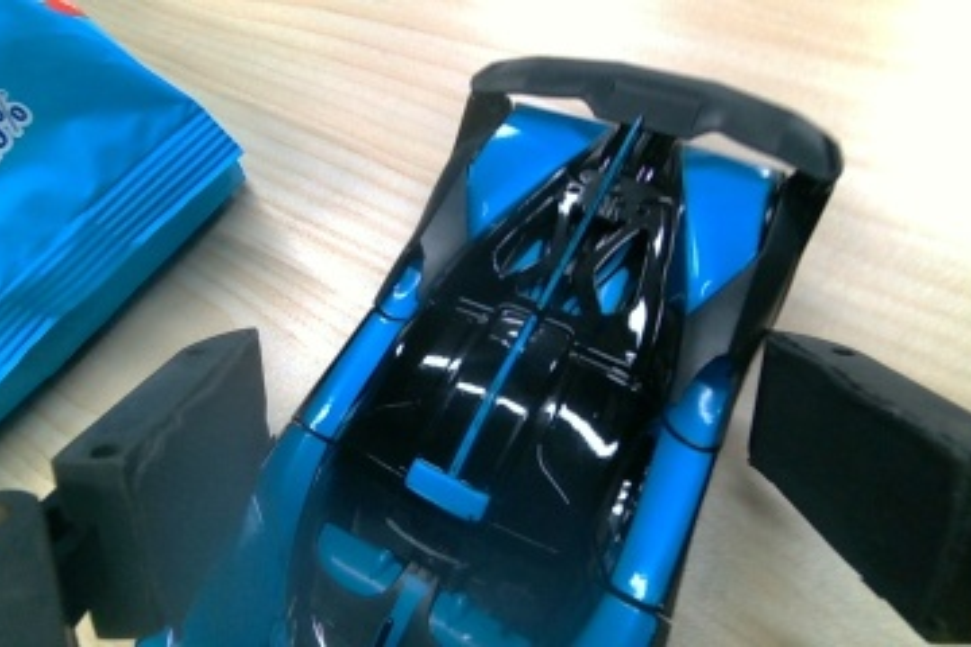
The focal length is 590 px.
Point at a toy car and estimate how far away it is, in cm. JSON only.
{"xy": [481, 486], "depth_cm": 7.4}
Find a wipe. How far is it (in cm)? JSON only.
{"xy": [60, 165], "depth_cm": 10.9}
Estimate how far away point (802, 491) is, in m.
0.081
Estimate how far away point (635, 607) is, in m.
0.073
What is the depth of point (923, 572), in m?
0.063
